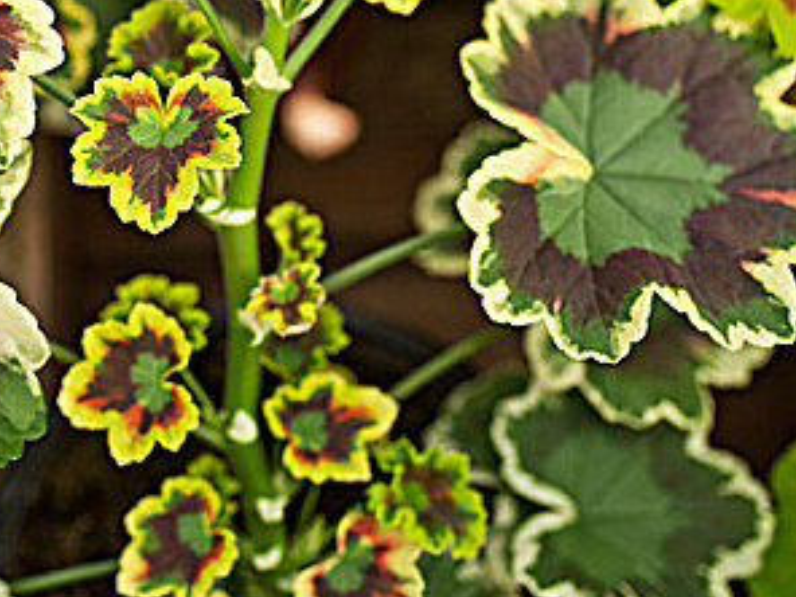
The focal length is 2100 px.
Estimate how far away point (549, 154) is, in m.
0.302
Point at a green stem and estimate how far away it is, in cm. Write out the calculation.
Position in the image: (240, 291)
Endpoints: (256, 549), (267, 17)
Size in pixels = √((267 − 256)² + (549 − 17)²) = 532 px
Physical size ≈ 7.7 cm
Depth = focal length × physical size ÷ size in pixels = 2100 × 7.7 ÷ 532 = 30.4 cm
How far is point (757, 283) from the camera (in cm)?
29.2
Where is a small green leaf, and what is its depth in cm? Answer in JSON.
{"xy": [627, 520], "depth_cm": 34.4}
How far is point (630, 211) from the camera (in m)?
0.301
